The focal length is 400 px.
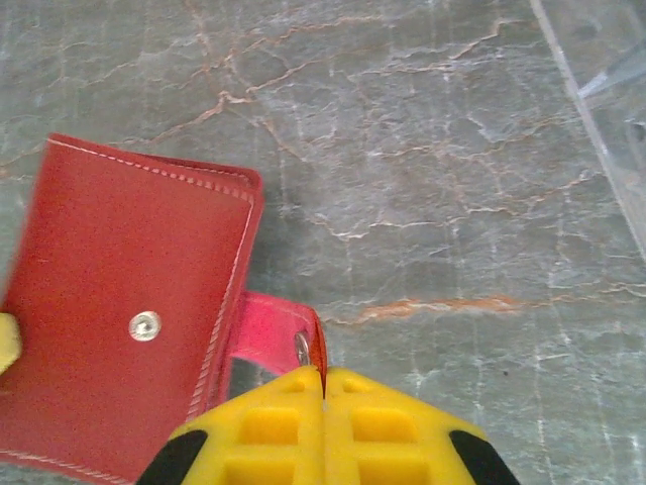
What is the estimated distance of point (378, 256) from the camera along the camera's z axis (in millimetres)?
144

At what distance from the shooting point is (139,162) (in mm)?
126

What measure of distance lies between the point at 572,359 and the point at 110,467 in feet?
0.501

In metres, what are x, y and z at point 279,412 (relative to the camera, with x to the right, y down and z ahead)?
(-0.009, 0.031, 0.071)

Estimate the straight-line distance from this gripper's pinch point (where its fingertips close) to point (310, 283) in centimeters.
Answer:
6.0

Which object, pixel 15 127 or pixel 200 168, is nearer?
pixel 200 168

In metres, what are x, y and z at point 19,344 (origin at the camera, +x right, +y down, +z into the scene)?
(-0.098, 0.033, 0.124)

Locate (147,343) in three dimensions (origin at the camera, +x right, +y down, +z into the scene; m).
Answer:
(-0.057, 0.033, 0.125)

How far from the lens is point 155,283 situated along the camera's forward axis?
0.125 meters

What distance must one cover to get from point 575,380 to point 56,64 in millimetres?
250

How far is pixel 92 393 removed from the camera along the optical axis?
4.90 inches

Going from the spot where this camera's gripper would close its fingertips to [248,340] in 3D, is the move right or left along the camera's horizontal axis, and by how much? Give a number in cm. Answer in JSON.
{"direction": "left", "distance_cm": 2.7}

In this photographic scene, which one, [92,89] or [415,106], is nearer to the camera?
[415,106]

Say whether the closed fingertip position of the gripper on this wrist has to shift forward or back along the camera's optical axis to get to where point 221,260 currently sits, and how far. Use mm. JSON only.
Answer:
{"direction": "forward", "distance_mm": 33}

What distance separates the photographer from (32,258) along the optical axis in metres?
0.125

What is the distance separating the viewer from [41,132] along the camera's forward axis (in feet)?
0.604

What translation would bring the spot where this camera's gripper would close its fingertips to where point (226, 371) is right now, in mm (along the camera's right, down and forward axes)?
(-34, 9, 38)

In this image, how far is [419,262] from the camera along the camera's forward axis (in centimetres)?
14.0

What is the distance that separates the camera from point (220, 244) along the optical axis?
12.6cm

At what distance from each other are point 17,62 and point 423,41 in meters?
0.190

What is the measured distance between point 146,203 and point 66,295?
3.9 centimetres

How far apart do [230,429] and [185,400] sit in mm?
70

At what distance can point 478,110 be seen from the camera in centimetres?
13.6

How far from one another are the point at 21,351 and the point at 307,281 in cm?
9.5

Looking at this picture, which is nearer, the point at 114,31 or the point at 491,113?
the point at 491,113
